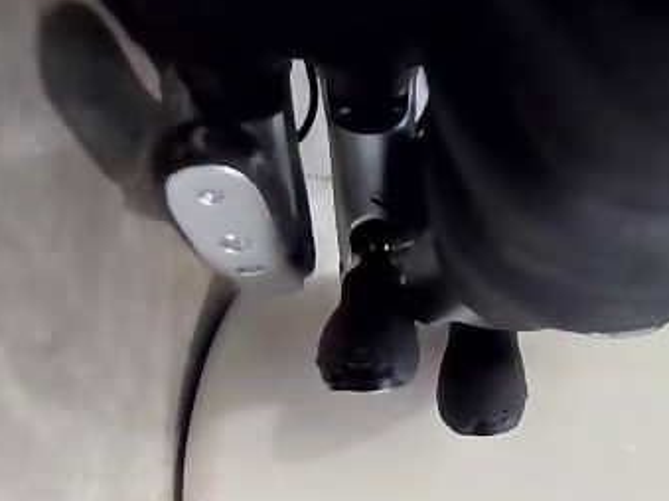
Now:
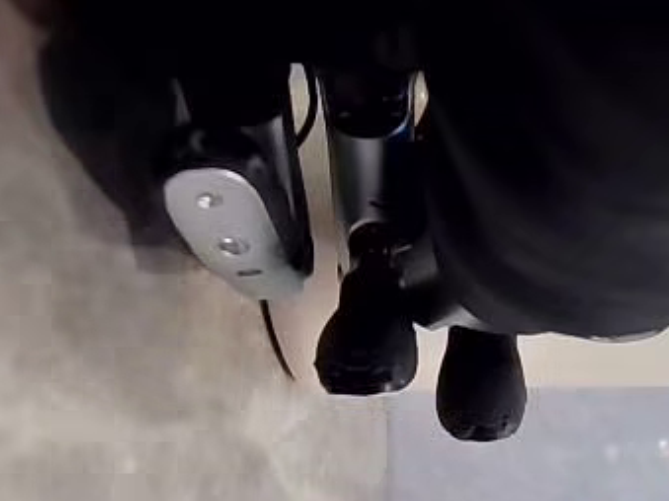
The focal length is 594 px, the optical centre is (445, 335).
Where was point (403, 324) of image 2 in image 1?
on the gripper
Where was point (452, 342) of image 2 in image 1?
on the gripper
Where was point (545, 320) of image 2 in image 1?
on the gripper
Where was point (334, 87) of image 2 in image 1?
on the gripper
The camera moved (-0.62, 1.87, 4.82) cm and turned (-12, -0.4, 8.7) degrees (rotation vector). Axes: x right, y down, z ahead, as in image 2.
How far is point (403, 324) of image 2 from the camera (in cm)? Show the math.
Same point in image 1: it moves with the camera, so can't triangulate
Depth ~ 11.1 cm
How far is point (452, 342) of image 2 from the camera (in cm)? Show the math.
Same point in image 1: it moves with the camera, so can't triangulate
Depth ~ 12.4 cm
